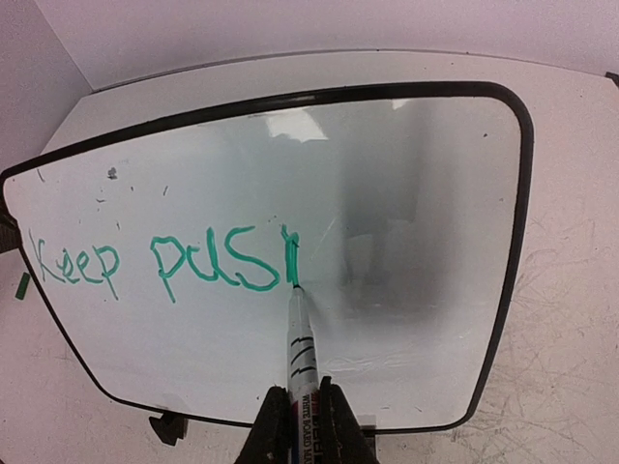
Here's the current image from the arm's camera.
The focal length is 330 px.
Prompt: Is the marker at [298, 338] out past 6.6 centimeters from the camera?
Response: yep

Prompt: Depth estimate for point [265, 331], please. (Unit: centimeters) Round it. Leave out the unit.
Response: 16

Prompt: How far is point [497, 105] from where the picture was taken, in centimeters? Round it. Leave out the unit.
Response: 10

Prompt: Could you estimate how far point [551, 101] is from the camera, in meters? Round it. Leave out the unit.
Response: 0.35

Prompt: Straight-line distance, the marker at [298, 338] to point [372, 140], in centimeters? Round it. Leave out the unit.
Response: 8

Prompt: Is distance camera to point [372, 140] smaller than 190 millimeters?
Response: yep

